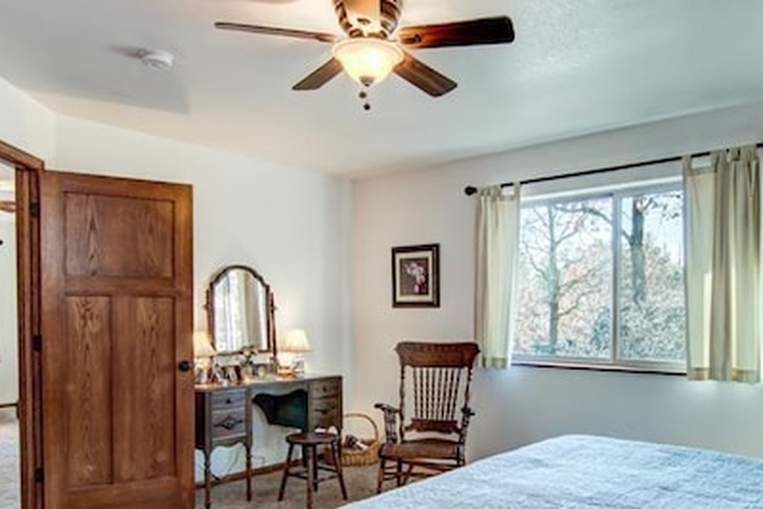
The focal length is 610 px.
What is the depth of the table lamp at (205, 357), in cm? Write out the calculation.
Opposite edges: (203, 330), (205, 384)
True size ≈ 39.0 cm
Apparent size = sqrt((205 - 203)^2 + (384 - 330)^2) = 54 px
Distance from the camera = focal length * true size / apparent size = 610 * 39.0 / 54 = 440.6 cm
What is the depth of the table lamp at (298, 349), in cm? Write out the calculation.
Opposite edges: (301, 328), (293, 374)
True size ≈ 36.2 cm
Apparent size = sqrt((301 - 293)^2 + (374 - 328)^2) = 47 px
Distance from the camera = focal length * true size / apparent size = 610 * 36.2 / 47 = 469.8 cm
